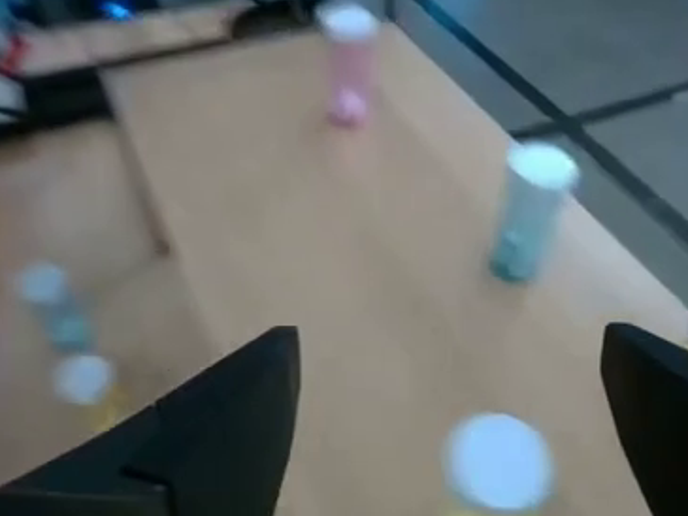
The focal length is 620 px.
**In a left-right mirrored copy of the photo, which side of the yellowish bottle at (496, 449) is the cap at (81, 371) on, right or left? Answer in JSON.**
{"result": "right"}

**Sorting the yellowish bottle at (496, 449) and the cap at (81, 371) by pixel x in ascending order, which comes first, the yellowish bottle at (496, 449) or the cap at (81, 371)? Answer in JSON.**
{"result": "the cap"}

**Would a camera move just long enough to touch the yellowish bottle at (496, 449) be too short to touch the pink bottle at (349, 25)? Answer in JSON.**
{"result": "yes"}

